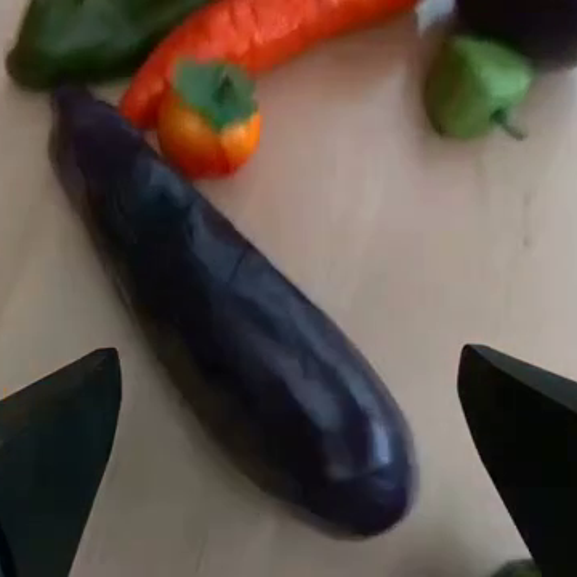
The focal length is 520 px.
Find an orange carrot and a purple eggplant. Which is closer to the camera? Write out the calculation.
Orange carrot: pixel (246, 32), depth ≈ 17.2 cm
Purple eggplant: pixel (282, 387), depth ≈ 12.3 cm
Comparison: 12.3 < 17.2
Closer to the camera: purple eggplant
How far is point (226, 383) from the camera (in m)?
0.128
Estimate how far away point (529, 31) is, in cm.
18.7
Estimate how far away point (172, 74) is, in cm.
16.7
